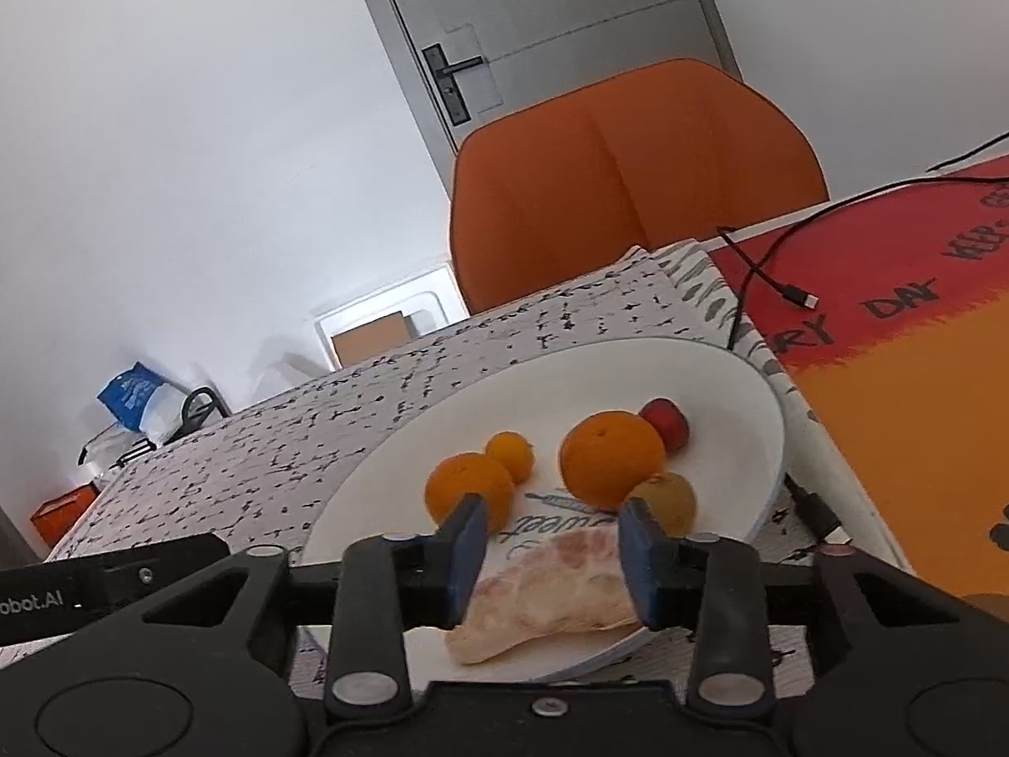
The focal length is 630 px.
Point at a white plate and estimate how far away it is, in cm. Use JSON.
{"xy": [539, 398], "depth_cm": 31.5}
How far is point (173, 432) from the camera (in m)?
1.72
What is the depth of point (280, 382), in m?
1.66
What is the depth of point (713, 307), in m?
0.37
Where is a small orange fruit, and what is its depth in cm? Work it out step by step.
Position in the image: (613, 451)
Edges: (568, 490), (649, 424)
Size in the image = sqrt((649 - 568)^2 + (490 - 424)^2) = 104 px
Real size: about 4.1 cm
Depth = focal length * real size / size in the image = 630 * 4.1 / 104 = 24.8 cm
